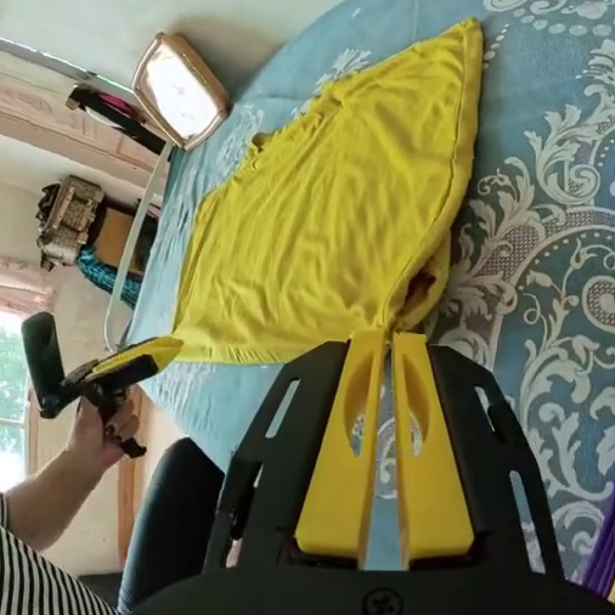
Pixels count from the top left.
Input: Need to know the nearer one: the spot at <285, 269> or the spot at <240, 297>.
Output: Weighing the spot at <285, 269> against the spot at <240, 297> for camera distance, the nearer is the spot at <285, 269>.
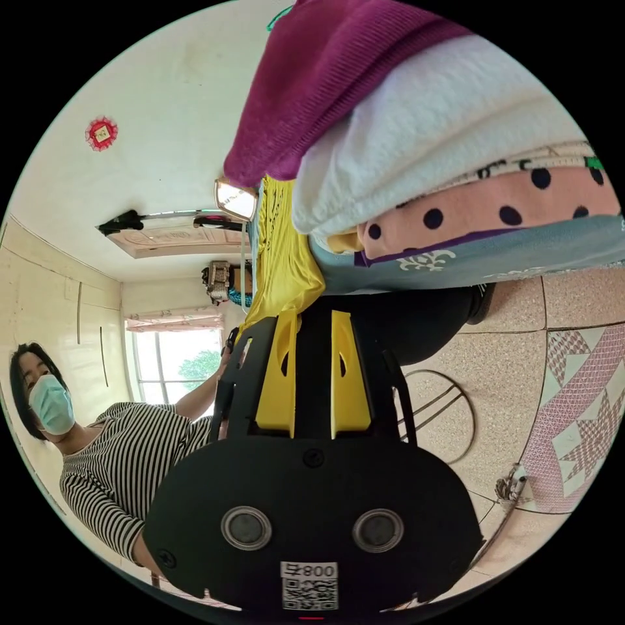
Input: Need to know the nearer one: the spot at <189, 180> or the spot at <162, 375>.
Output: Weighing the spot at <189, 180> against the spot at <162, 375> for camera distance, the nearer is the spot at <189, 180>.
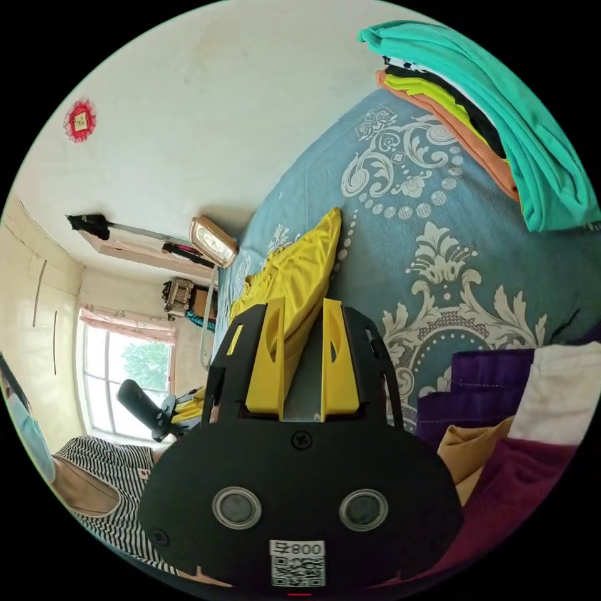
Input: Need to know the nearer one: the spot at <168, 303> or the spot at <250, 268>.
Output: Weighing the spot at <168, 303> against the spot at <250, 268> for camera distance, the nearer is the spot at <250, 268>.
